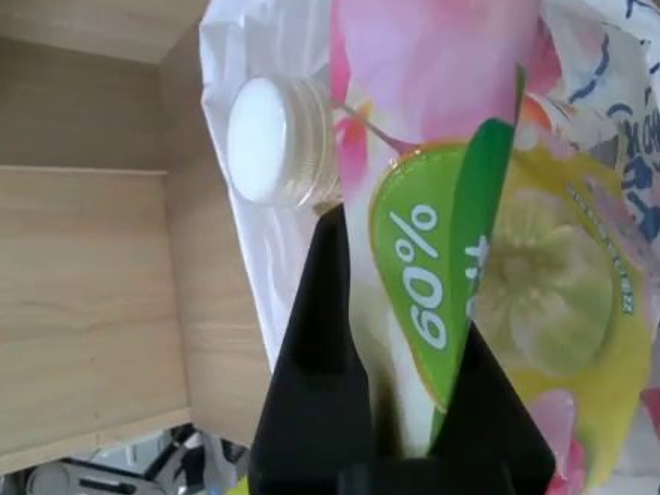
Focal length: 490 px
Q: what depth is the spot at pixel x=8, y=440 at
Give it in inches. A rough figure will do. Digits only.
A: 19
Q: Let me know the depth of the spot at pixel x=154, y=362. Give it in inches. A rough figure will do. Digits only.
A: 24
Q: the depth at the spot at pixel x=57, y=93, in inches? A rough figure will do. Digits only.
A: 21
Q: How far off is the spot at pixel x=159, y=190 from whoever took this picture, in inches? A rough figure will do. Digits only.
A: 24
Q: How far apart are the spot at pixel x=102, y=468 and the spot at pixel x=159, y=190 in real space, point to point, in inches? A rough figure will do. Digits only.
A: 56
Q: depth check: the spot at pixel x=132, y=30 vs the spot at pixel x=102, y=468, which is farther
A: spot at pixel x=102, y=468
